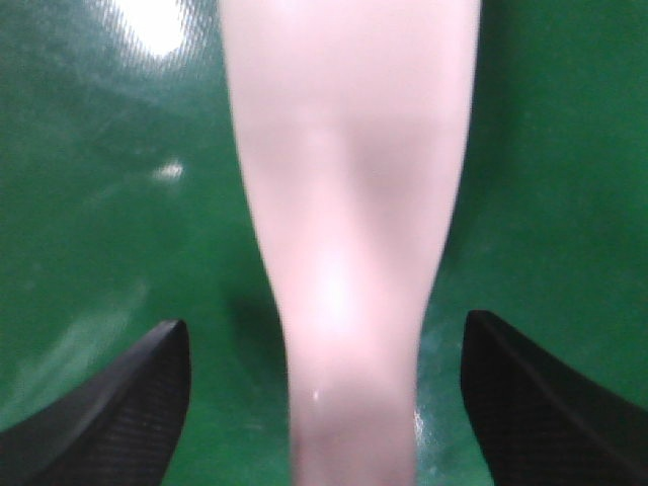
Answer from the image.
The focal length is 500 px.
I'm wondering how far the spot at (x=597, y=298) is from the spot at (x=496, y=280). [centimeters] distance from the spot at (x=496, y=280) to the spot at (x=597, y=298) is roughly 3.3 cm
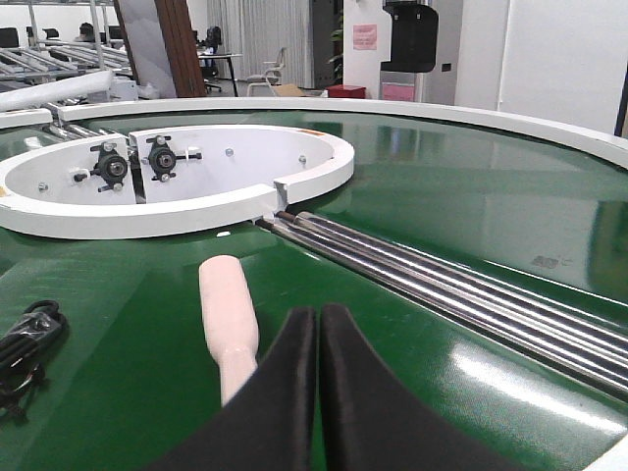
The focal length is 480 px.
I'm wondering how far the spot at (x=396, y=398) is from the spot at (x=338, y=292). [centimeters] distance from the spot at (x=338, y=292) to the spot at (x=396, y=398) is roughly 41.8 cm
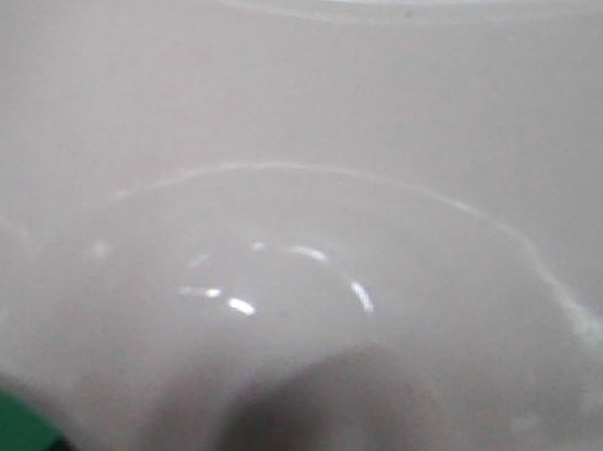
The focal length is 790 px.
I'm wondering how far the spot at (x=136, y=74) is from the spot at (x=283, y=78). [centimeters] distance from the spot at (x=283, y=78) to the spot at (x=136, y=74) is roughly 2.3 cm
